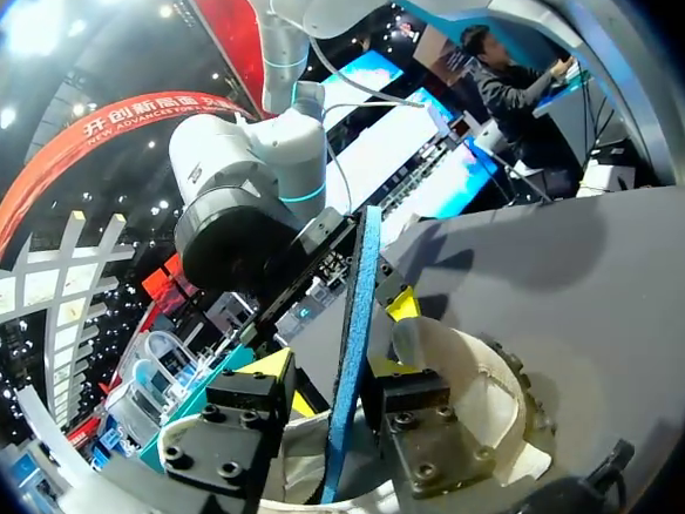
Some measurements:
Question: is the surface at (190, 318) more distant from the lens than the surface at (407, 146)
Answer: yep

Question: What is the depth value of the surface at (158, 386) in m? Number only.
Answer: 3.77

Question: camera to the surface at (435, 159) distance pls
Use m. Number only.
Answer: 2.24

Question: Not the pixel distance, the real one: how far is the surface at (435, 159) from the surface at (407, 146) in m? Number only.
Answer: 0.32

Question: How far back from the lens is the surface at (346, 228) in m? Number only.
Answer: 0.17

